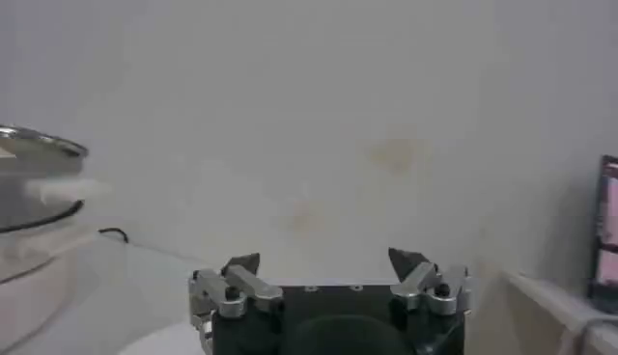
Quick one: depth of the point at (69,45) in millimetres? The distance from the camera to the point at (69,45) is 656 mm.
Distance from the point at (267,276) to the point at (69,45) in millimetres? Taking depth into account, the point at (69,45) and the point at (267,276) are 643 mm apart.
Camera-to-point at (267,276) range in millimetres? The distance from the camera to the point at (267,276) is 664 mm.
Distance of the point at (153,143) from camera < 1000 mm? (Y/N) Y
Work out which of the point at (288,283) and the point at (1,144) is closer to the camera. Of the point at (288,283) and the point at (1,144), the one in front from the camera's view is the point at (1,144).
